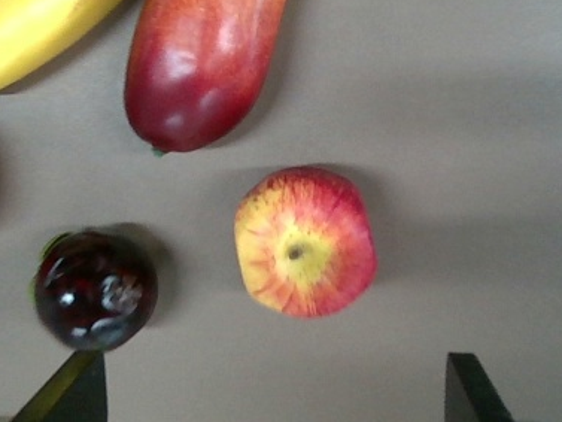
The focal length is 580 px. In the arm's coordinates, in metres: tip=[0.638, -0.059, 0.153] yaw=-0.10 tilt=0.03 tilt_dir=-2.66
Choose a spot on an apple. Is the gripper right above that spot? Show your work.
Apple: at (301, 225)
Going straight down, the gripper lands at: (294, 281)
Gap right in the image ≈ 0.004 m
Gap up in the image ≈ 0.024 m
Image right, in the arm's axes = (cos(yaw), sin(yaw)) = (cos(-0.10), sin(-0.10)) = (0.995, -0.100)
Image up, in the arm's axes = (-sin(yaw), cos(yaw)) = (0.100, 0.995)
Move = gap right · image right + gap up · image up = 0.004 · (0.995, -0.100) + 0.024 · (0.100, 0.995) = (0.006, 0.023) m
Goal = tip + move = (0.638, -0.059) + (0.006, 0.023) = (0.644, -0.036) m
Length of the move = √(0.006² + 0.023²) = 0.024 m
Lined up (within 0.02 m)? 0.024 ≥ 0.02, so no
